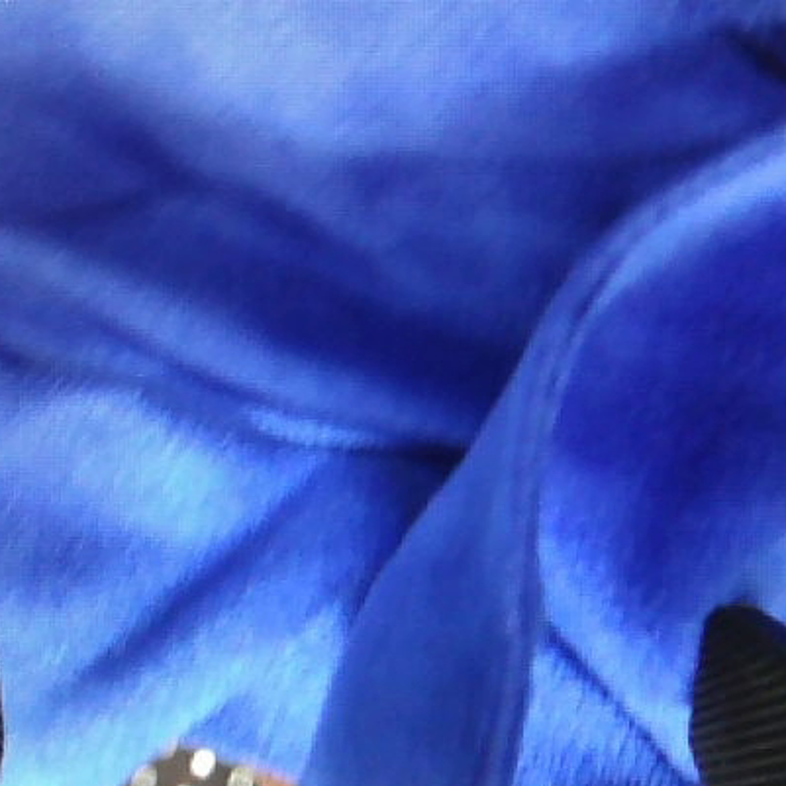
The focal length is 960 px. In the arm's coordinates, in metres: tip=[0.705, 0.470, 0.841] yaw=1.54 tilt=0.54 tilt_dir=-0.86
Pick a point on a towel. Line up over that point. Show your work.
Towel: pixel (312, 353)
Where the gripper would land: (344, 682)
Error right in the picture ≈ -0.023 m
Error up in the picture ≈ 0.017 m
Picture right, in the arm's axes = (cos(yaw), sin(yaw)) = (cos(1.54), sin(1.54)) = (0.031, 1.000)
Picture up, in the arm's axes = (-sin(yaw), cos(yaw)) = (-1.000, 0.031)
Move = error right · picture right + error up · picture up = -0.023 · (0.031, 1.000) + 0.017 · (-1.000, 0.031) = (-0.018, -0.022) m
New position = tip + move = (0.705, 0.470) + (-0.018, -0.022) = (0.687, 0.448) m
Length of the move = √((-0.018)² + (-0.022)²) = 0.028 m
Lined up to begin with (within 0.02 m)? 0.028 ≥ 0.02, so no
